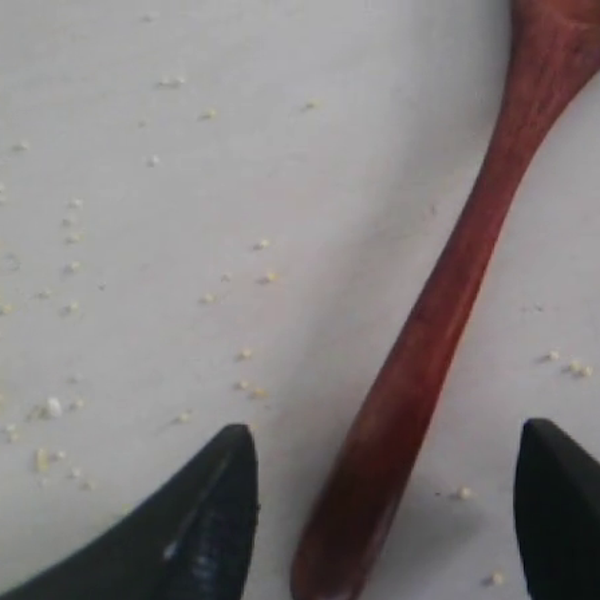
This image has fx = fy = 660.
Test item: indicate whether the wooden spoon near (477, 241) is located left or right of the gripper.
right

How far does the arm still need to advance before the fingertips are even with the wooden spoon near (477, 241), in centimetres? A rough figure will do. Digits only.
3

